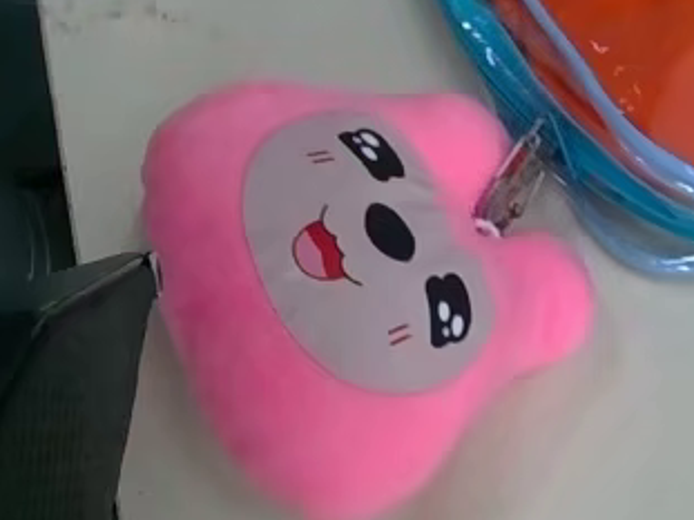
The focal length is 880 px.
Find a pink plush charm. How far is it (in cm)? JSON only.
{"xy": [344, 318], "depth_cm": 16.4}
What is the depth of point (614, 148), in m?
0.215
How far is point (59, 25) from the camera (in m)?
0.254
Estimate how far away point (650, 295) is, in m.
0.240
